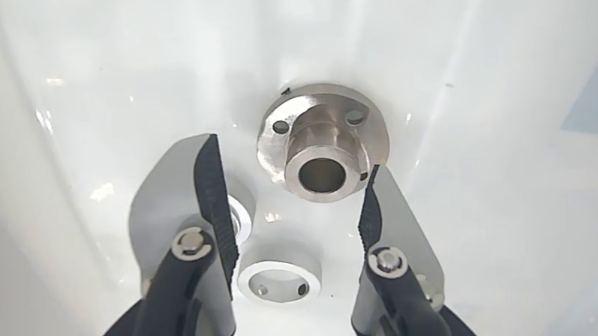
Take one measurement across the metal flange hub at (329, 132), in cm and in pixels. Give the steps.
Actual size ≈ 4.7 cm
Opposite edges: (283, 185), (362, 95)
Size in pixels = √((362 − 283)² + (185 − 95)²) = 120 px
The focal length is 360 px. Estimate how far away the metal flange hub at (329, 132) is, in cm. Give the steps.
Depth = focal length × actual size ÷ size in pixels = 360 × 4.7 ÷ 120 = 14.1 cm
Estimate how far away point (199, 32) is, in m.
0.132
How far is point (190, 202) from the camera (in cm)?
10.0
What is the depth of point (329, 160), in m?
0.136
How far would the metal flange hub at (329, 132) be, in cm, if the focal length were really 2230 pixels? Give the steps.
Depth = focal length × actual size ÷ size in pixels = 2230 × 4.7 ÷ 120 = 87.3 cm
